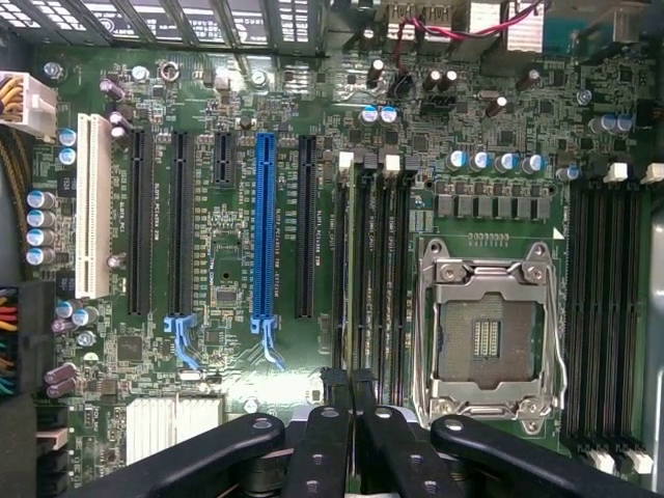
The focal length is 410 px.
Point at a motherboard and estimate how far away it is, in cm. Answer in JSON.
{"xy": [266, 220], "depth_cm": 20.5}
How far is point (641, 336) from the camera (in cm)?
22.1
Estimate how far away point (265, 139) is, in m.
0.201
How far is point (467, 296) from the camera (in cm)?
20.7
